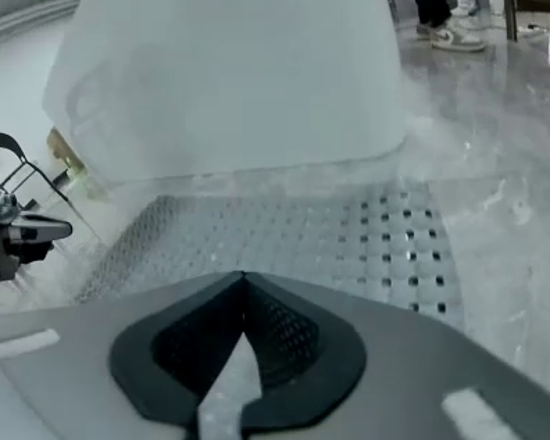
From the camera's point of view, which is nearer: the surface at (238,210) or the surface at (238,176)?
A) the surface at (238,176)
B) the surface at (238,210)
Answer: B) the surface at (238,210)
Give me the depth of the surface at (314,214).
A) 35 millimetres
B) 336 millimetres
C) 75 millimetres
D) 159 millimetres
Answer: B) 336 millimetres
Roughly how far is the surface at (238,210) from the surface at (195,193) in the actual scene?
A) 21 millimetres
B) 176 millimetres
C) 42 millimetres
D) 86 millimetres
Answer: B) 176 millimetres
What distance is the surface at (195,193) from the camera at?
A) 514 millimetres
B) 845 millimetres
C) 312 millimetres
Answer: A) 514 millimetres
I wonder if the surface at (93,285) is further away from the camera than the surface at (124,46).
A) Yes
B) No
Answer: A) Yes
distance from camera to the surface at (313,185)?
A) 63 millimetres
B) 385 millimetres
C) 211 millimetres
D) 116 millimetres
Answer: B) 385 millimetres
